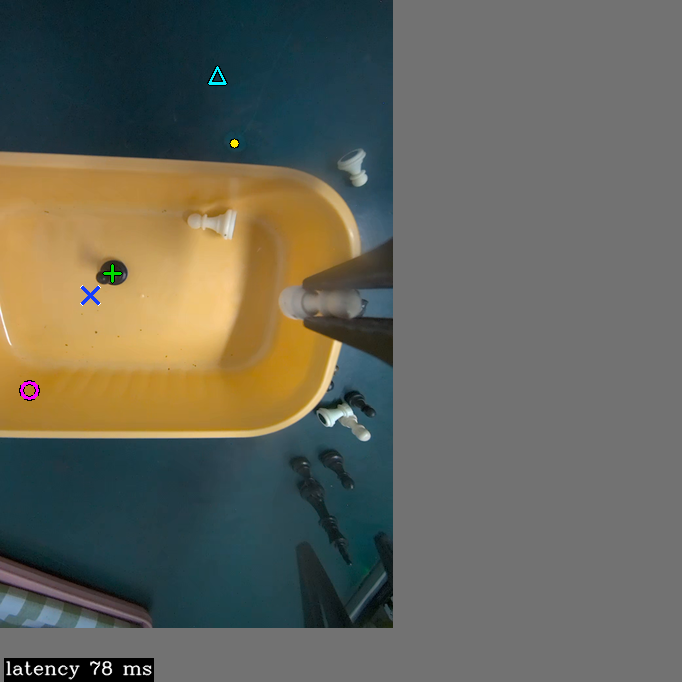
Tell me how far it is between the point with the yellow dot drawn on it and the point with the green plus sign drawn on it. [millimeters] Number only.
128
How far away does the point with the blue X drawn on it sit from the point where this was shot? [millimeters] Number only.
187
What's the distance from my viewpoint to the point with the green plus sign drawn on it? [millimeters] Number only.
165
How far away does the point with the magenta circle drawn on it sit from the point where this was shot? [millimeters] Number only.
170
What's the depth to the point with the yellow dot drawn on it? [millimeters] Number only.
163
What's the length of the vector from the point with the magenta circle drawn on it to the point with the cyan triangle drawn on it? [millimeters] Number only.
261
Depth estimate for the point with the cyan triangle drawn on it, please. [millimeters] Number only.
151
